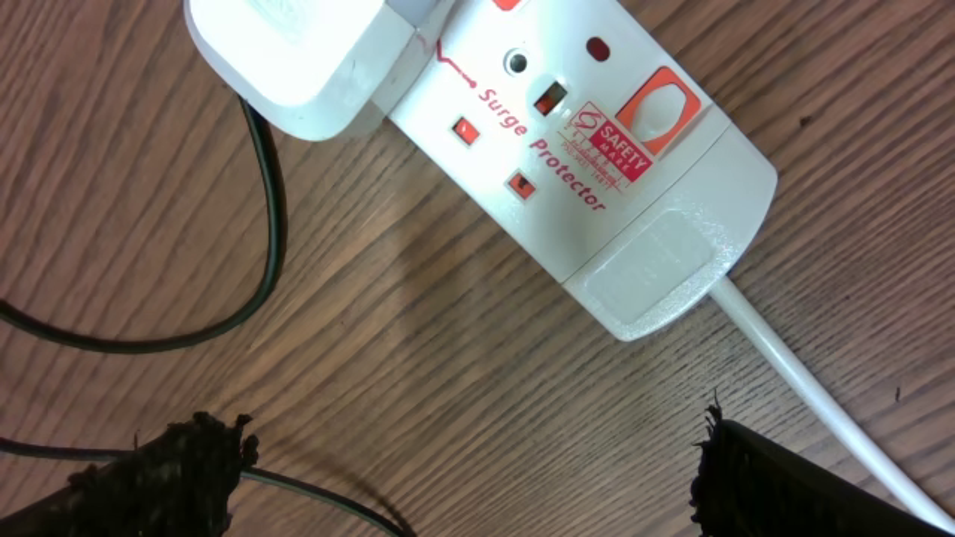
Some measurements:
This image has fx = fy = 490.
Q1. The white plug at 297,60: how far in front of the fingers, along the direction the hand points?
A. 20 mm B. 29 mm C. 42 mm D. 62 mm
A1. C

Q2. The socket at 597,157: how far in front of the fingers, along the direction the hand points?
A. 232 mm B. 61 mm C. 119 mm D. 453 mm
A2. B

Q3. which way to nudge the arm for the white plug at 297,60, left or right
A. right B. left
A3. B

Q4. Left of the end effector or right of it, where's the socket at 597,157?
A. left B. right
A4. B

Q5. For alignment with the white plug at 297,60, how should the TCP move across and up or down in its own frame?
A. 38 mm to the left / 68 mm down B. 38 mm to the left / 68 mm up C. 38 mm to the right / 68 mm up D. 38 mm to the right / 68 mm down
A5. B

